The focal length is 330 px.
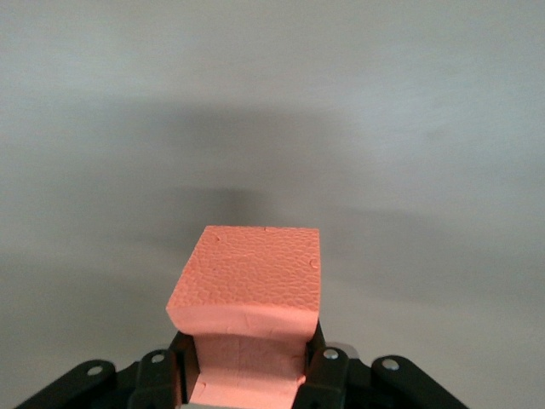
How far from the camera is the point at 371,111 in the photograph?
262 millimetres

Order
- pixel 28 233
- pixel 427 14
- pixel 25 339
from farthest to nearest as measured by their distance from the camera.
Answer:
pixel 25 339, pixel 28 233, pixel 427 14

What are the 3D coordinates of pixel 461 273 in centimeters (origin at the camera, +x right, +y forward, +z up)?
(16.2, 28.3, -5.9)

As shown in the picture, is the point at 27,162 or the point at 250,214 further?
the point at 27,162

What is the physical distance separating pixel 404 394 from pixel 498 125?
23.8cm

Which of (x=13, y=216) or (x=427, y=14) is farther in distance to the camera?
(x=13, y=216)

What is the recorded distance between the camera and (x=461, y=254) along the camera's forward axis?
0.915ft

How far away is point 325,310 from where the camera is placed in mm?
311

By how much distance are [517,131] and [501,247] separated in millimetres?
95

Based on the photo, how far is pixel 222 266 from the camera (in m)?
0.141

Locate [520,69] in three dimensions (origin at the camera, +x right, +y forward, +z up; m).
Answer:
(0.180, 0.239, 0.100)

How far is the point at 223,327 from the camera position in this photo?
12.7 centimetres

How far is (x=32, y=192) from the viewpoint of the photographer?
32.6 centimetres

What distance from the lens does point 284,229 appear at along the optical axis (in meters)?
0.164

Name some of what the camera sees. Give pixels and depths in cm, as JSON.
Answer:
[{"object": "foam", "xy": [248, 285], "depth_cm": 13.1}]

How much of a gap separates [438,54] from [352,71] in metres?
0.064

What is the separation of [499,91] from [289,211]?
0.187m

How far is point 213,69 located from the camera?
0.272m
